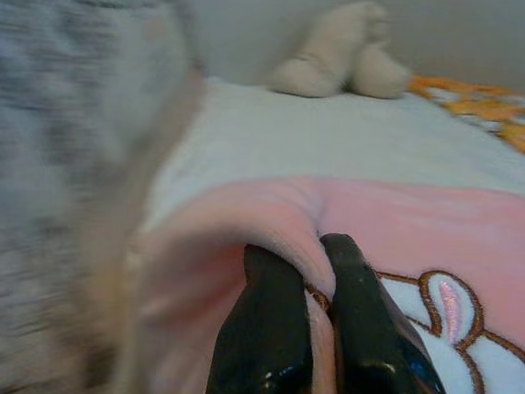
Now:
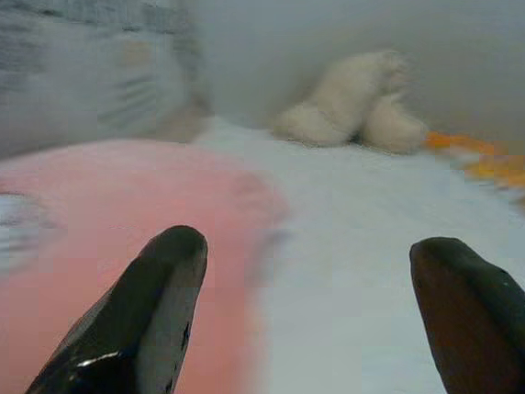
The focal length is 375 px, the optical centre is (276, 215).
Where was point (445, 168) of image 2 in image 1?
[430, 108]
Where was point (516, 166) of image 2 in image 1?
[491, 101]
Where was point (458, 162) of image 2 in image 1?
[441, 101]
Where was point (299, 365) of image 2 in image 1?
hidden
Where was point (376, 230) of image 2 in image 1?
[384, 165]
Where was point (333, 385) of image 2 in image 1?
hidden
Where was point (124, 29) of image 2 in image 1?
[144, 6]
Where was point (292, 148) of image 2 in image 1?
[293, 102]
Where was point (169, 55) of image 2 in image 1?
[172, 24]
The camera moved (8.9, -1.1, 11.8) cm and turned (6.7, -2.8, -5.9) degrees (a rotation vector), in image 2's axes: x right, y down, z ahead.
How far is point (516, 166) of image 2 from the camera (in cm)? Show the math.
In image 1: (491, 101)
Lens distortion: small
Without the rotation = (491, 101) rotated by (-6.7, 2.8, 5.9) degrees = (519, 168)
Shift in x = 519 − 516 = 3 px, too small to triangulate
Depth by eye ≈ 115.2 cm
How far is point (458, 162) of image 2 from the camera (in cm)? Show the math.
In image 1: (441, 101)
Lens distortion: small
Without the rotation = (441, 101) rotated by (-6.7, 2.8, 5.9) degrees = (467, 164)
Shift in x = 467 − 458 = 9 px, too small to triangulate
Depth by eye ≈ 109.9 cm
